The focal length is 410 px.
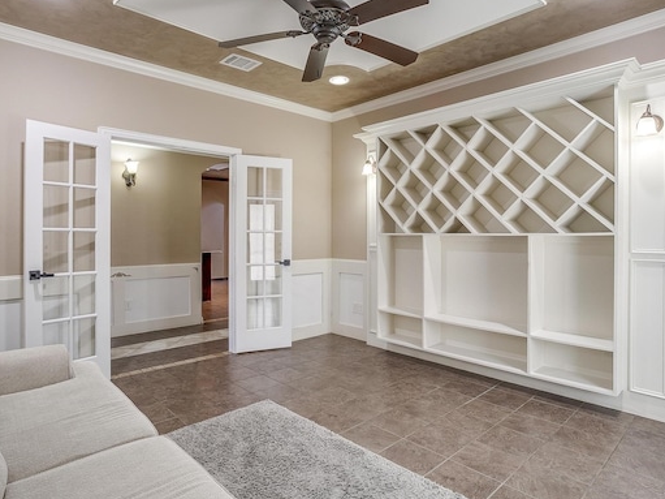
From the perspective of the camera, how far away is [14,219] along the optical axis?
3.09 meters

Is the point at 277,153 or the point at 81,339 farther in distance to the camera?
the point at 277,153

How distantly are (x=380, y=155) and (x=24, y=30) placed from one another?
3.23 meters

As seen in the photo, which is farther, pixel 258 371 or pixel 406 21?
pixel 258 371

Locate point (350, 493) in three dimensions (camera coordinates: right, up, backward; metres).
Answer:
(0.08, -1.17, -2.02)

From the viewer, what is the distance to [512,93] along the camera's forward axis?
324 centimetres

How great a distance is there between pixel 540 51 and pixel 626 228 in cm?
164

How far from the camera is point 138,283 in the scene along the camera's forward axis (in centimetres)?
529

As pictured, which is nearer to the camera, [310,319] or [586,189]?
[586,189]

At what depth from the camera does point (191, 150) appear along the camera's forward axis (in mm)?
4132

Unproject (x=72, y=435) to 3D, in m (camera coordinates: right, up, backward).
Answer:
(-1.02, -0.73, -1.61)

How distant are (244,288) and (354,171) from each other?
193 centimetres

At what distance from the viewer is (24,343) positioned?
3.06 meters

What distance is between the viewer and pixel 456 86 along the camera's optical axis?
13.4 ft

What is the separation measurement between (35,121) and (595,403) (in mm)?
4691

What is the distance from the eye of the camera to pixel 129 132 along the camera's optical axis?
144 inches

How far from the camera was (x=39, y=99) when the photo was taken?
10.4 ft

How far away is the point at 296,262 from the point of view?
16.2ft

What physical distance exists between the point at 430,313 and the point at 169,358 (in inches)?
105

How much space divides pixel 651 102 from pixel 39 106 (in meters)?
4.52

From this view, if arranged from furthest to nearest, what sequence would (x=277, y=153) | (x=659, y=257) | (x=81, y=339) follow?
(x=277, y=153) > (x=81, y=339) > (x=659, y=257)

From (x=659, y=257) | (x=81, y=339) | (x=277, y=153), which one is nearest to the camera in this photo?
(x=659, y=257)

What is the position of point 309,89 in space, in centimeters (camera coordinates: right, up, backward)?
(-26, 173, -440)
